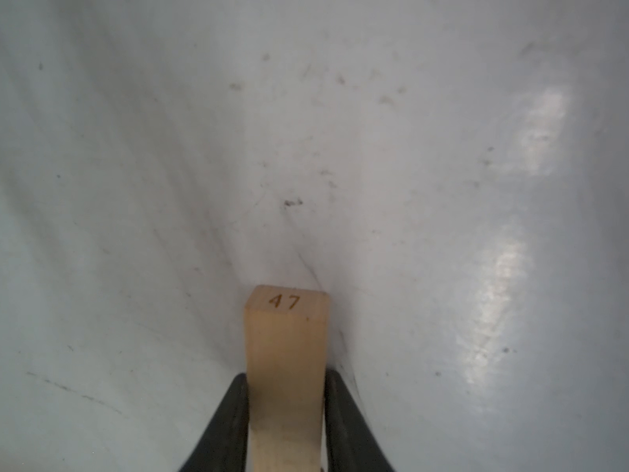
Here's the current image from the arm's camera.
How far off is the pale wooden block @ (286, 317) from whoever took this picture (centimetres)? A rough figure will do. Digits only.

7

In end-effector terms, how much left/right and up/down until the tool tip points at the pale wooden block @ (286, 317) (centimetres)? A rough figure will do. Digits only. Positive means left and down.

0, -4

